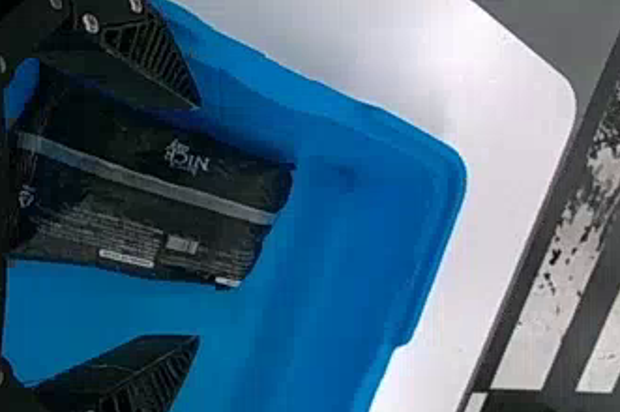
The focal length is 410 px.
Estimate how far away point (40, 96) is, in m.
0.17
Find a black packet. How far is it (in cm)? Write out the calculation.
Location: (152, 205)
Edges: (107, 268), (165, 124)
Size in pixels = sqrt((165 - 107)^2 + (268 - 124)^2) = 155 px
Physical size ≈ 7.6 cm
Distance = focal length * physical size / size in pixels = 410 * 7.6 / 155 = 20.1 cm
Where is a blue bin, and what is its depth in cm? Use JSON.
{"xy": [304, 332], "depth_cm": 28.5}
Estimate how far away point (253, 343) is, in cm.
28.4
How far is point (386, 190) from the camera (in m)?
0.26
